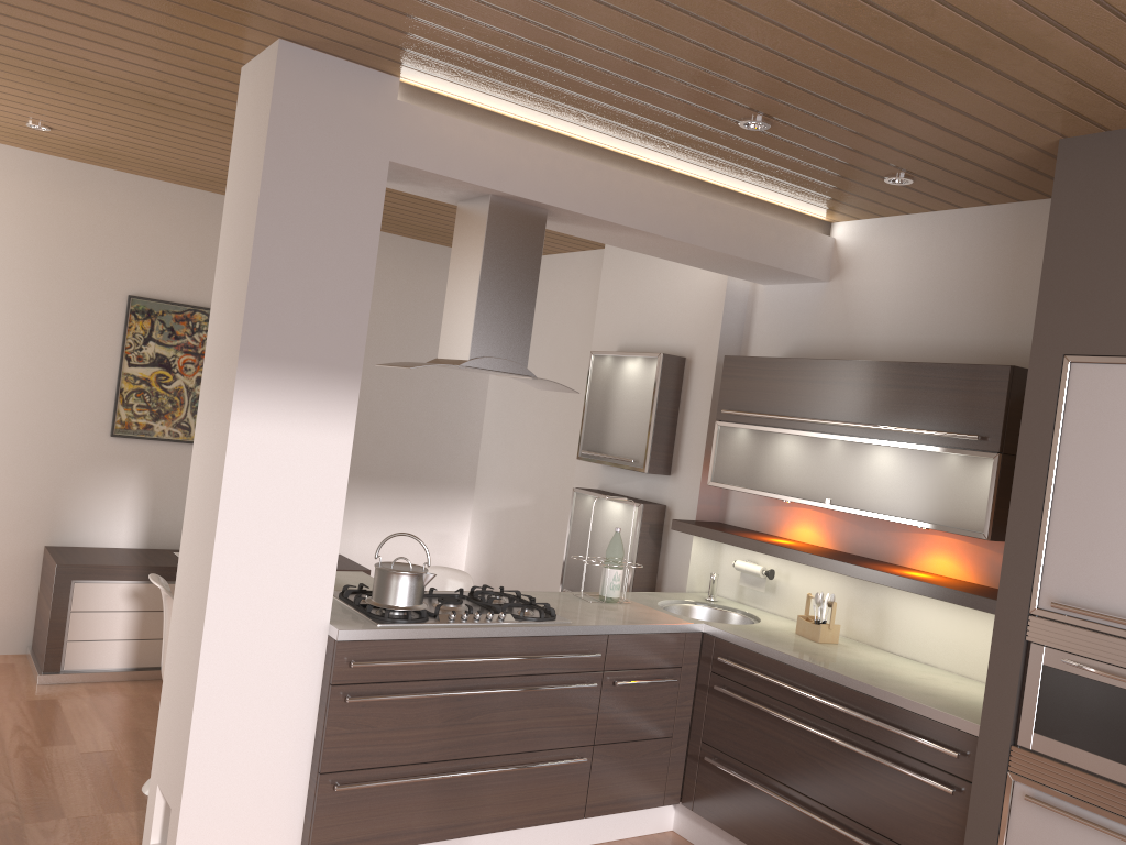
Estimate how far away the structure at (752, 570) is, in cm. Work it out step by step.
Opposite edges: (732, 563), (775, 575)
Physical size: about 20.4 cm
Apparent size = sqrt((775 - 732)^2 + (575 - 563)^2) = 45 px
Focal length: about 980 px
Distance from the camera = focal length * physical size / apparent size = 980 * 20.4 / 45 = 444.3 cm
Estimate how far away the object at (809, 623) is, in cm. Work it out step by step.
Opposite edges: (813, 595), (813, 641)
Physical size: about 19.0 cm
Apparent size = 641 - 595 = 46 px
Distance from the camera = focal length * physical size / apparent size = 980 * 19.0 / 46 = 404.8 cm
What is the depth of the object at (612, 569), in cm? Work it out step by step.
Opposite edges: (617, 527), (609, 601)
Physical size: about 32.4 cm
Apparent size = sqrt((617 - 609)^2 + (601 - 527)^2) = 74 px
Distance from the camera = focal length * physical size / apparent size = 980 * 32.4 / 74 = 429.1 cm
